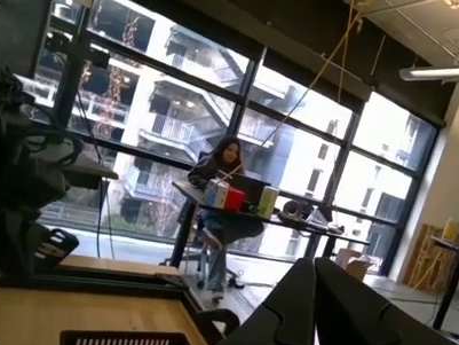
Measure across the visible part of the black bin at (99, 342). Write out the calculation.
Actual size ≈ 15.4 cm
Edge pixels: (61, 340), (187, 340)
Size in pixels = 187 - 61 = 126 px
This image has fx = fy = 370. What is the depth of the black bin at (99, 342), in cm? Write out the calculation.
Depth = focal length · actual size / size in pixels = 370 · 15.4 / 126 = 45.2 cm
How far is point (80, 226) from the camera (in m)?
3.406
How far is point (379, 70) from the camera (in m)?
4.382
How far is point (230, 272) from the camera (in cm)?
361.5
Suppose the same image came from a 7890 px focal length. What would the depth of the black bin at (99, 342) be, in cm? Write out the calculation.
Depth = focal length · actual size / size in pixels = 7890 · 15.4 / 126 = 964.3 cm
